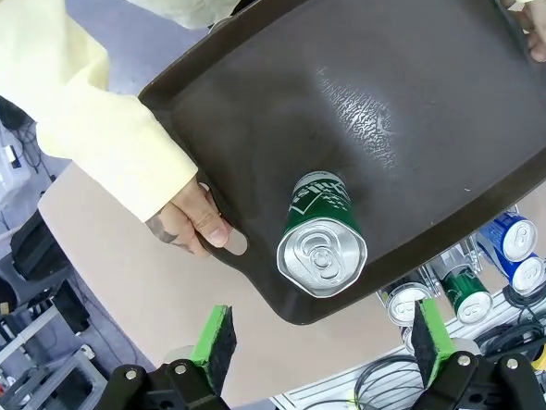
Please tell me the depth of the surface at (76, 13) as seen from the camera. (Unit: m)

1.25 m

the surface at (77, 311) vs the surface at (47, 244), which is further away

the surface at (77, 311)

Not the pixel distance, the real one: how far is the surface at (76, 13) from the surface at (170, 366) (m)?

1.78 m

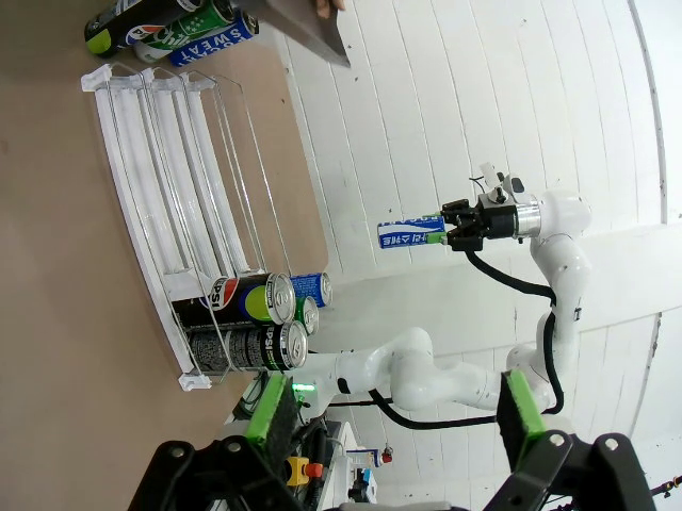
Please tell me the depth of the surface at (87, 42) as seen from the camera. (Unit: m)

0.31 m

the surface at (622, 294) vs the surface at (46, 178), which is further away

the surface at (622, 294)

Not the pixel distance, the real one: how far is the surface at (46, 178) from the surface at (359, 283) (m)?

1.81 m

